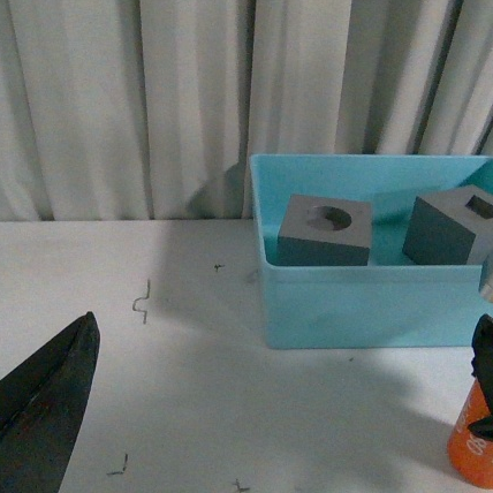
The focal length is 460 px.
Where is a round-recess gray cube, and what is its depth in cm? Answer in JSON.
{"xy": [327, 232], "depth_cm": 44.0}
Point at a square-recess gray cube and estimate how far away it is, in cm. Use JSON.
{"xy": [462, 229], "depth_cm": 47.5}
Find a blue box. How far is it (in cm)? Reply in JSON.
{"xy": [374, 305], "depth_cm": 40.2}
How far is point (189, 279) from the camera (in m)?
0.526
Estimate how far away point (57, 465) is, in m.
0.083
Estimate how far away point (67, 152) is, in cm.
56.8
